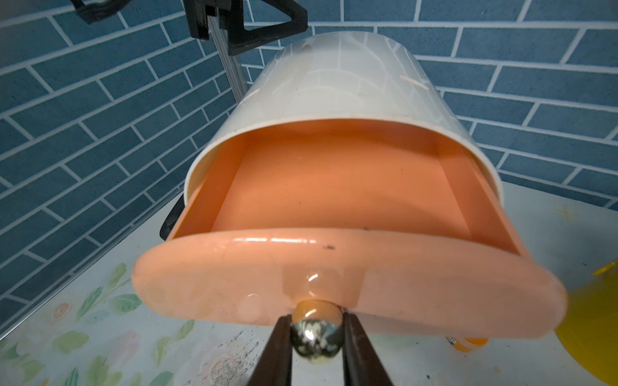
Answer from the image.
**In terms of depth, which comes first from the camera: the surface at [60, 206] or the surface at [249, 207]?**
the surface at [249, 207]

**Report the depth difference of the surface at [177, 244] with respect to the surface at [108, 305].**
-25.8 cm

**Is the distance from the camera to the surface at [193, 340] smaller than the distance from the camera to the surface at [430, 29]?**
yes

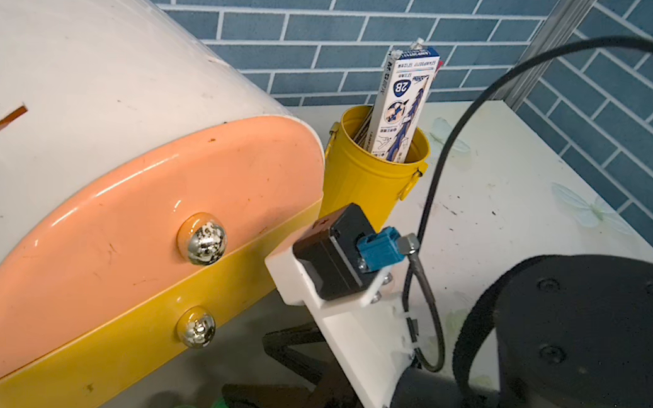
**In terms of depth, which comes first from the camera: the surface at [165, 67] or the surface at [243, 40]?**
the surface at [165, 67]

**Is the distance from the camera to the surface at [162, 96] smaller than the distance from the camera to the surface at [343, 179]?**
yes

